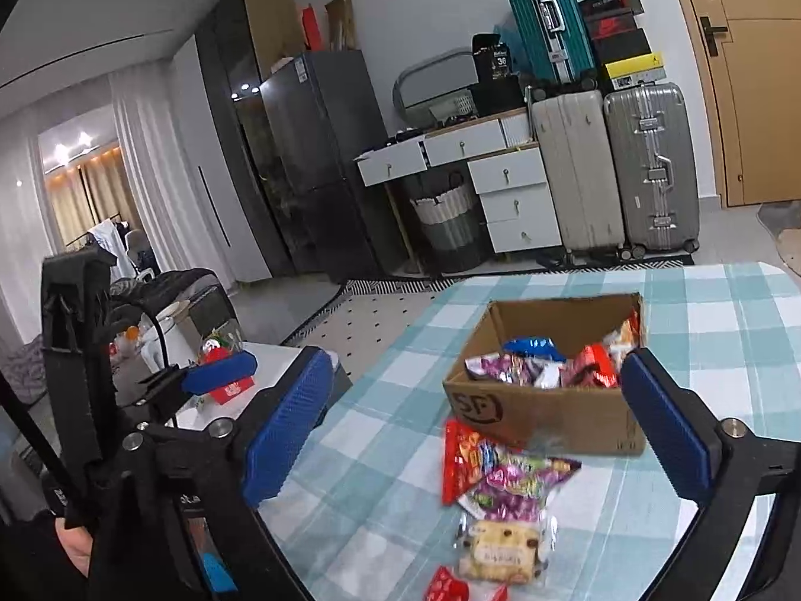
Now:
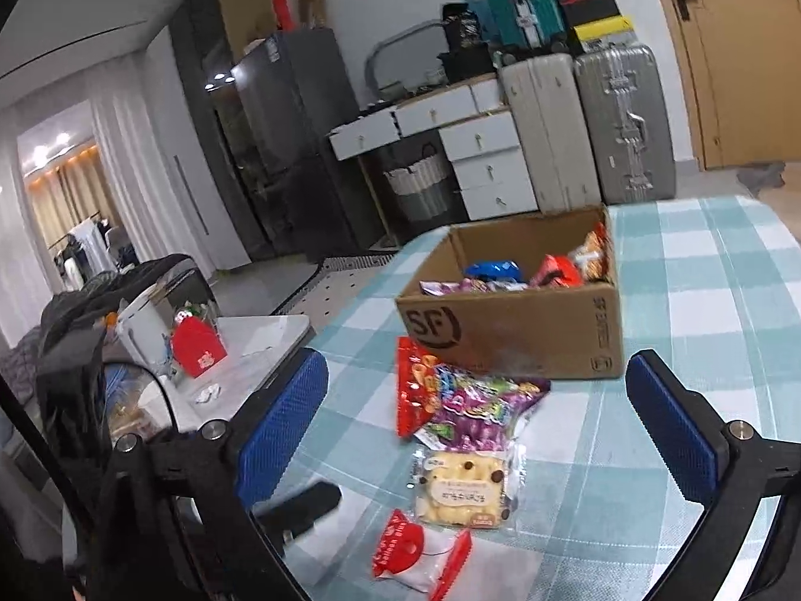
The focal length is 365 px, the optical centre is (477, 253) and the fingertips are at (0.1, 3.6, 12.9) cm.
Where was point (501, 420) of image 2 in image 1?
[536, 494]
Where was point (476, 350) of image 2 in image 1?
[516, 429]
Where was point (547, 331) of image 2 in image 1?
[581, 419]
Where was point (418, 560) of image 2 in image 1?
out of view
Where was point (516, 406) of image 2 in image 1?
[550, 481]
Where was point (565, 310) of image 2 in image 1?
[599, 405]
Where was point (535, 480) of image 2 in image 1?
[563, 544]
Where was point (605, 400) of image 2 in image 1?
[626, 476]
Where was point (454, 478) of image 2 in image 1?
[495, 543]
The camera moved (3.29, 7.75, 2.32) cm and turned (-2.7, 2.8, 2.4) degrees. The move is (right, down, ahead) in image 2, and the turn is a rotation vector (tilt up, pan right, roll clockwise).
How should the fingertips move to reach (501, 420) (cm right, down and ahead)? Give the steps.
Match in image 1: (536, 494)
Lens distortion: too large to triangulate
Depth by eye ≈ 28.8 cm
Right of the camera ≈ 2.0 cm
Down from the camera ≈ 14.2 cm
From the fingertips = (right, down, depth) - fingertips = (2.0, 14.2, 28.8) - (0.1, 3.6, 12.9) = (1.9, 10.6, 15.9) cm
Between the fingers? no
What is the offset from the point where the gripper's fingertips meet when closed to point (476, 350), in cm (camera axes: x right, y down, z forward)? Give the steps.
Match in image 1: (516, 429)
Lens distortion: too large to triangulate
Depth by eye ≈ 36.0 cm
Right of the camera ≈ -0.1 cm
Down from the camera ≈ 9.8 cm
From the fingertips = (right, down, depth) - fingertips = (-0.1, 9.8, 36.0) - (0.1, 3.6, 12.9) = (-0.2, 6.2, 23.1) cm
Between the fingers? no
